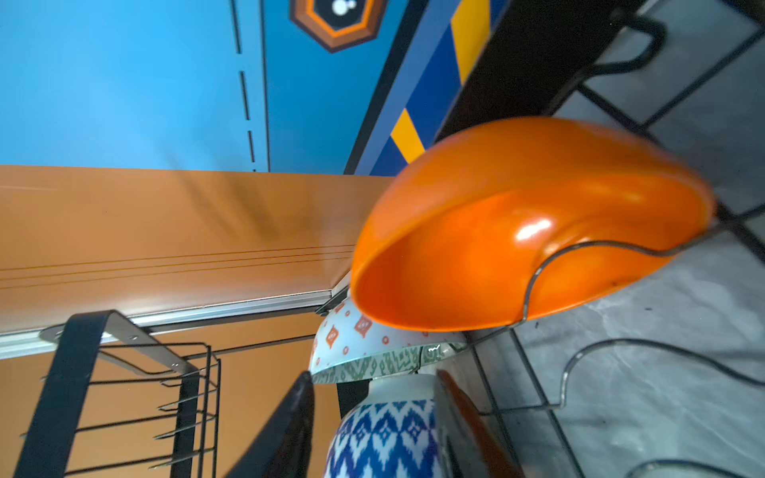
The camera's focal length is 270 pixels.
Q1. How far is the plain orange bowl at (517, 231) from where the fingertips are in m? A rough figure will do.
A1. 0.09

